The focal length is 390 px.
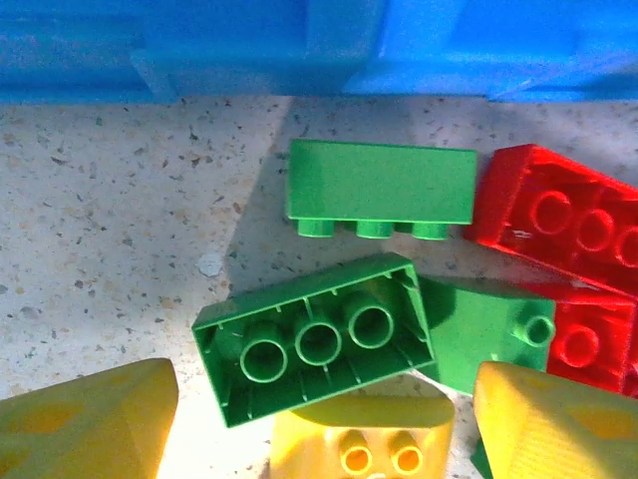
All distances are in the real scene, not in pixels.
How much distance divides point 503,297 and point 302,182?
0.07 metres

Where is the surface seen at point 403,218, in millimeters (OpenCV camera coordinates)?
(21, -5, 98)

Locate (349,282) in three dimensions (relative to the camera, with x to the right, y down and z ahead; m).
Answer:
(0.008, 0.012, 0.108)

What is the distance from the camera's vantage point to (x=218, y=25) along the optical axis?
0.209 feet

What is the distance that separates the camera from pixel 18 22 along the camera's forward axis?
6.0 cm

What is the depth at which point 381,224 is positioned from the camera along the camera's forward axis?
10.0 cm

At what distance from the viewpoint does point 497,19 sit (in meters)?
0.07

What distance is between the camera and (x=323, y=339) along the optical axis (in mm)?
114

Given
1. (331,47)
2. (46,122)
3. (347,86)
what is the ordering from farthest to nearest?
1. (46,122)
2. (347,86)
3. (331,47)

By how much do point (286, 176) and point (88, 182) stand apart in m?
0.06

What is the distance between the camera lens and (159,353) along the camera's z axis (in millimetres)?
125

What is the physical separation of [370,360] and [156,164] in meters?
0.09

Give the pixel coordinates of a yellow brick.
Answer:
[365, 439]

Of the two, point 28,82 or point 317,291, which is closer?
point 28,82

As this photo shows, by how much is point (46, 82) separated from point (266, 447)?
0.12 meters

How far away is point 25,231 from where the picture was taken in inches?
4.53

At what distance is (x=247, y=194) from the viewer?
123mm

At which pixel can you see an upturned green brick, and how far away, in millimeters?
[314, 339], 115 millimeters

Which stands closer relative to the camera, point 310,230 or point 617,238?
point 310,230
